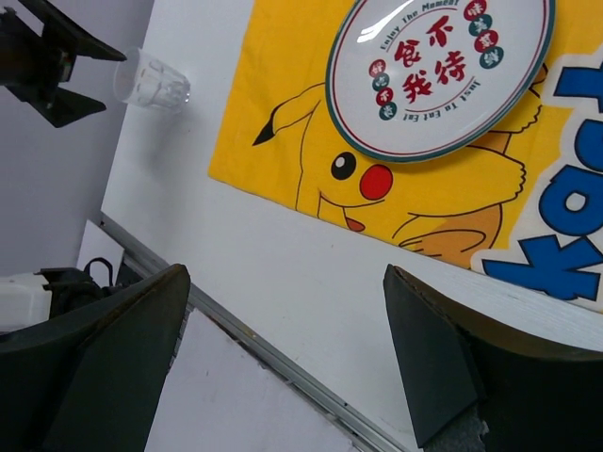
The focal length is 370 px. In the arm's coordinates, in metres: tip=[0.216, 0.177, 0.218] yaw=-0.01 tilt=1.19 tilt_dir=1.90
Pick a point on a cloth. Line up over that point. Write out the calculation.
Cloth: at (534, 239)
Going straight down, the gripper lands at: (451, 287)
Error right in the image ~ 0.063 m
Error up in the image ~ 0.034 m
Image right, in the arm's axes = (cos(yaw), sin(yaw)) = (cos(-0.01), sin(-0.01)) = (1.000, -0.010)
Image up, in the arm's axes = (-sin(yaw), cos(yaw)) = (0.010, 1.000)
Move = error right * image right + error up * image up = 0.063 * (1.000, -0.010) + 0.034 * (0.010, 1.000) = (0.063, 0.033) m
Goal = tip + move = (0.216, 0.177) + (0.063, 0.033) = (0.279, 0.210) m
Length of the move = sqrt(0.063**2 + 0.033**2) = 0.071 m
Lined up already (within 0.02 m)? 0.071 >= 0.02, so no
